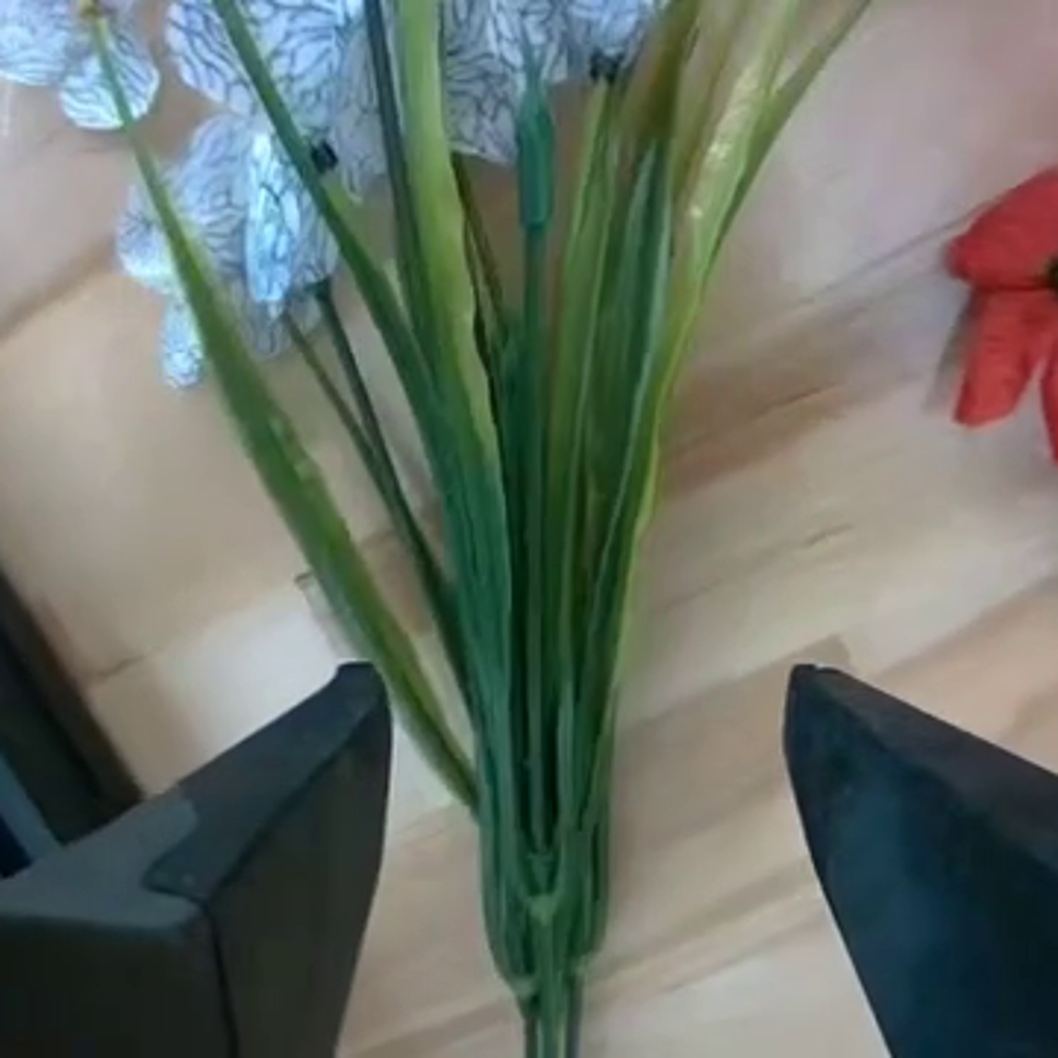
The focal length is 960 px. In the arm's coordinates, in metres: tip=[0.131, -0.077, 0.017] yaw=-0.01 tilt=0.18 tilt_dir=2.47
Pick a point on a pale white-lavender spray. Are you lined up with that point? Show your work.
Pale white-lavender spray: at (498, 530)
Going straight down, the gripper lands at: (602, 639)
Error right in the picture: about -0.014 m
Error up in the picture: about 0.016 m
Picture right, in the arm's axes = (cos(yaw), sin(yaw)) = (cos(-0.01), sin(-0.01)) = (1.000, -0.010)
Picture up, in the arm's axes = (-sin(yaw), cos(yaw)) = (0.010, 1.000)
Move = error right * picture right + error up * picture up = -0.014 * (1.000, -0.010) + 0.016 * (0.010, 1.000) = (-0.014, 0.016) m
Goal = tip + move = (0.131, -0.077) + (-0.014, 0.016) = (0.117, -0.061) m
Length of the move = sqrt((-0.014)^2 + 0.016^2) = 0.021 m
Lined up (within 0.02 m)? 0.021 >= 0.02, so no
